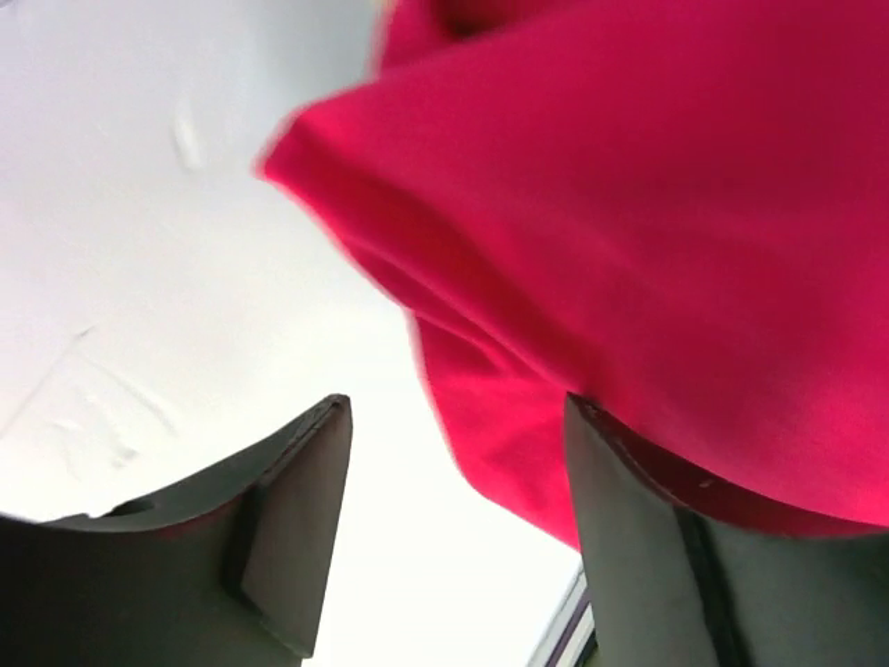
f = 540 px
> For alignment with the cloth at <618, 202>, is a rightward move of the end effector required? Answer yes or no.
yes
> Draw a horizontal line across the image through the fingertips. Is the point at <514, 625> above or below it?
below
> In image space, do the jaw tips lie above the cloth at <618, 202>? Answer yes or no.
no
